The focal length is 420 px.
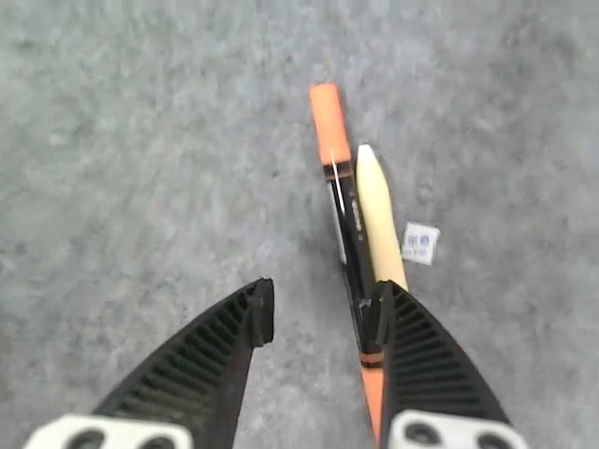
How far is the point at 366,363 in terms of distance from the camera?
15.6cm

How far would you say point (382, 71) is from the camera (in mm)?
150

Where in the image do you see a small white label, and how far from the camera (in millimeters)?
(420, 241), 159 millimeters

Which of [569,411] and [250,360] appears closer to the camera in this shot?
[250,360]

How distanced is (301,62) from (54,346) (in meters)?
0.130

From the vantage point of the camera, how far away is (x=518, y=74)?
156 mm

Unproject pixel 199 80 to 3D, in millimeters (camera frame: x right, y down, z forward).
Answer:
(-37, -48, 142)

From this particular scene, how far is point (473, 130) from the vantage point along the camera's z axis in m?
0.156

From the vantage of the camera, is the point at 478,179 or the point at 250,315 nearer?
the point at 250,315

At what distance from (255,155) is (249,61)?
3.2 centimetres

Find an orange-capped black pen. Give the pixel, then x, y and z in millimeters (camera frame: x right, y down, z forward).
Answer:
(342,215), at (12, -3, 147)

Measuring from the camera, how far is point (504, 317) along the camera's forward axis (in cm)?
16.8

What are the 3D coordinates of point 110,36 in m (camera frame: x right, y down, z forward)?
(-0.064, -0.061, 0.137)

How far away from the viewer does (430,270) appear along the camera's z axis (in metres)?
0.161

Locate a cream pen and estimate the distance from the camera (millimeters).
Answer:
(379,220), 147 millimeters

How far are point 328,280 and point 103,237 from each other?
0.262 feet

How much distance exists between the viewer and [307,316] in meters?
0.157

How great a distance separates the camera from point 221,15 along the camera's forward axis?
0.461 ft

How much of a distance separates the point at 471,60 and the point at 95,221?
143mm

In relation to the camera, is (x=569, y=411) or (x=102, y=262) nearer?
(x=102, y=262)
